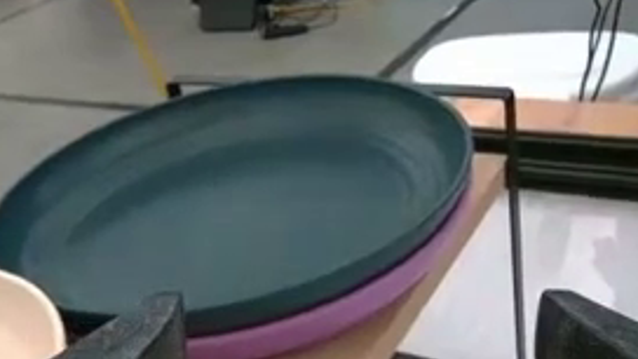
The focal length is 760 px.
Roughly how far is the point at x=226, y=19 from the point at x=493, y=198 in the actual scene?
Approximately 3.72 meters.
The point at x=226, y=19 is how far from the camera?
About 3.93 meters.
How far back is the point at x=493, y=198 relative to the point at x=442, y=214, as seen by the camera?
The point at x=493, y=198 is 0.09 meters farther back.
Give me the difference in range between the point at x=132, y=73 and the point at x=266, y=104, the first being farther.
About 3.06 meters further away.
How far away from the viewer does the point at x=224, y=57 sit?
Estimated at 3.57 meters.
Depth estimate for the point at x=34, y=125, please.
Its depth is about 3.20 meters.
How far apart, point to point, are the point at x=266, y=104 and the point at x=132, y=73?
Around 3.20 meters.
